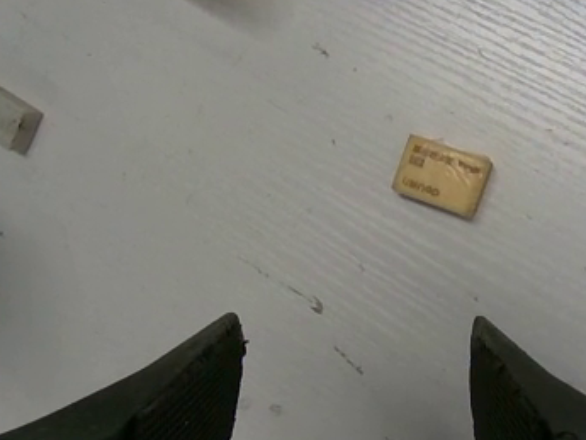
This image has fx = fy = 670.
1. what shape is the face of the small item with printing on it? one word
Rectangular
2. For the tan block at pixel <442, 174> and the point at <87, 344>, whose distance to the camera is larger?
Looks like the point at <87, 344>.
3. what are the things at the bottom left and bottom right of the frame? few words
Dark ridged gripper fingers
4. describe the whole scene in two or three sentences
A wrist or gripper camera looks down at a scuffed, pale wood-grain surface, with two dark ridged gripper fingers at the bottom. A small tan block with dark printing lies right of center, and part of a greyish-beige block shows at the left edge. A blurry tan or pinkish thing is just visible at the top edge.
